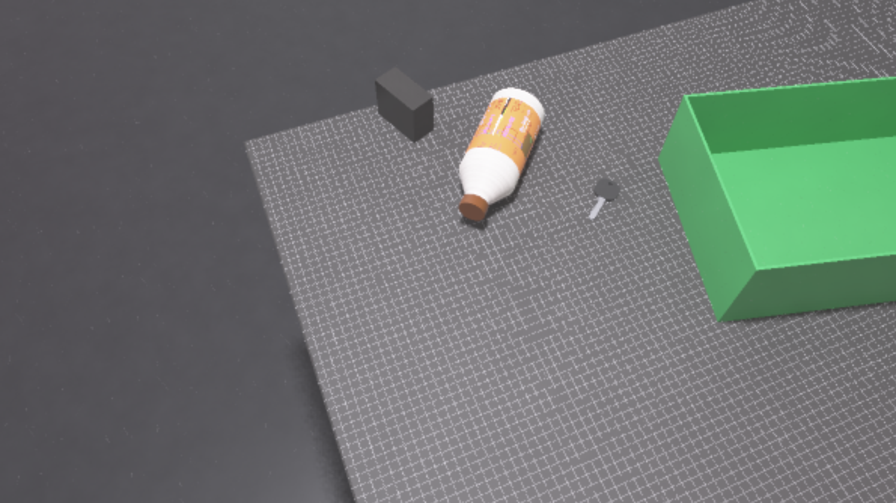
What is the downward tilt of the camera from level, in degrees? 59
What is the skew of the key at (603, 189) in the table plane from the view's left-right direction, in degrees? 59
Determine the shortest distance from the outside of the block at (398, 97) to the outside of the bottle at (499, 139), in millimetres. 58
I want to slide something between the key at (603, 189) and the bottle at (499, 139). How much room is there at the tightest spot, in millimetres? 85
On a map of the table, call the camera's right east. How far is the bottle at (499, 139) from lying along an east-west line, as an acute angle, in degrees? 69
